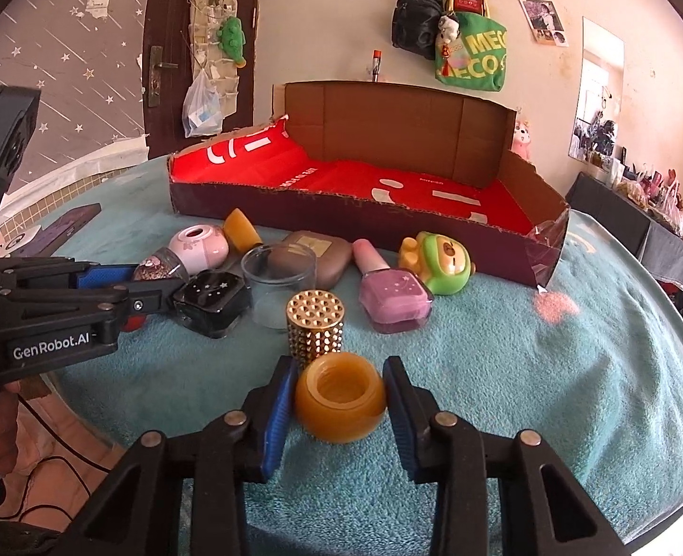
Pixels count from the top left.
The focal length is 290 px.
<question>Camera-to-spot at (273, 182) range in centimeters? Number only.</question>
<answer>34.7</answer>
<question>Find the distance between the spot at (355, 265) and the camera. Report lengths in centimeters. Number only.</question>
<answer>20.2</answer>
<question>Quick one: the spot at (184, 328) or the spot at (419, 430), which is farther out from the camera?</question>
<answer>spot at (184, 328)</answer>
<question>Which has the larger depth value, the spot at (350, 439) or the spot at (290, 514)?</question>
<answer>spot at (350, 439)</answer>
